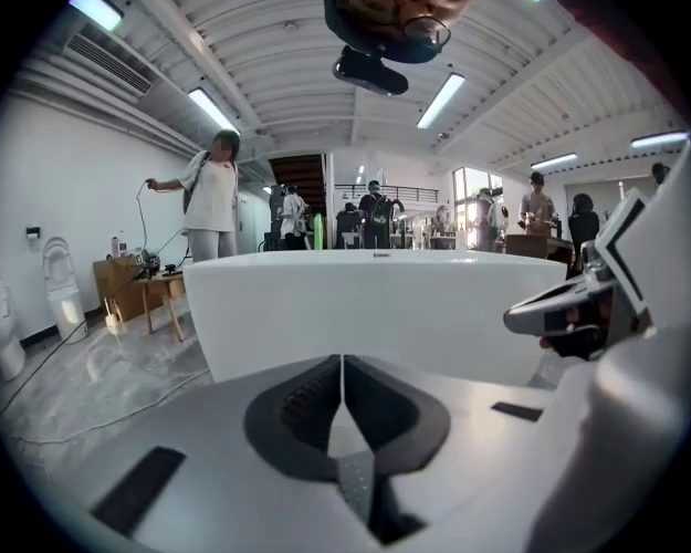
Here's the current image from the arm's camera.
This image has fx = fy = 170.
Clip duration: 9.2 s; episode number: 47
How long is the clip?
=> The clip is 9.2 s long.
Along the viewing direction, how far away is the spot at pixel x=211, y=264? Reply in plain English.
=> That's 0.35 m.
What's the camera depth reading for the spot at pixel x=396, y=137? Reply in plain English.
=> Maybe 2.74 m.
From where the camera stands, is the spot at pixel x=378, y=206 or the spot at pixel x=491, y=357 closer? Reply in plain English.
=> The spot at pixel x=491, y=357 is in front.
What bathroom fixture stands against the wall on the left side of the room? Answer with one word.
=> Toilet
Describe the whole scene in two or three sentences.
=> A wide-angle camera looks over a grey gripper with dark jaws toward a big white tub in a room with white walls. A person in a white top stands on the left holding a cable near a small wooden table, and more people are in the background. Long lights hang from the white ceiling, and a dark staircase is visible at the back.
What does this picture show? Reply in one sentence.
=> It is a fisheye view from a gripper facing a large white tub in a bright room with several people in the background.
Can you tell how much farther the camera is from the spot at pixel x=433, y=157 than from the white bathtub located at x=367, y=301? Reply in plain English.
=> About 2.62 m further away.
